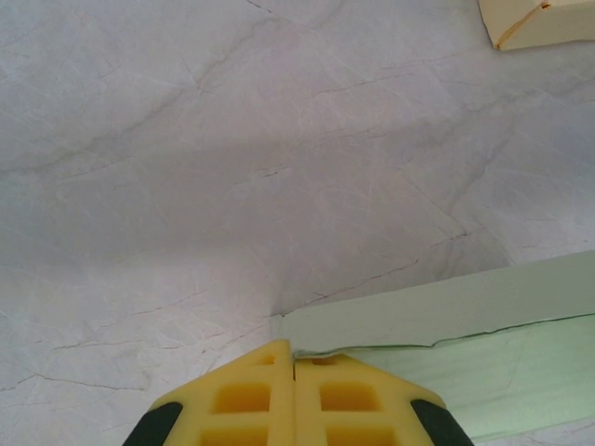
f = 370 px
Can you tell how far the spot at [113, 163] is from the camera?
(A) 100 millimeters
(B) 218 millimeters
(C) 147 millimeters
B
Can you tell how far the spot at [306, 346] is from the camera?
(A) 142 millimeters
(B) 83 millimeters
B
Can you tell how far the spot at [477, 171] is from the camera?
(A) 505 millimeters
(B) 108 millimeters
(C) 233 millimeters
C
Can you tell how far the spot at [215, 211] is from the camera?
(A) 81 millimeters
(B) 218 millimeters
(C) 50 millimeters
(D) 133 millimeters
B
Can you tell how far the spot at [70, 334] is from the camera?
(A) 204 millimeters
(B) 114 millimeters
A
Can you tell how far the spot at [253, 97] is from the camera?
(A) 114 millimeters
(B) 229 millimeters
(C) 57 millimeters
B
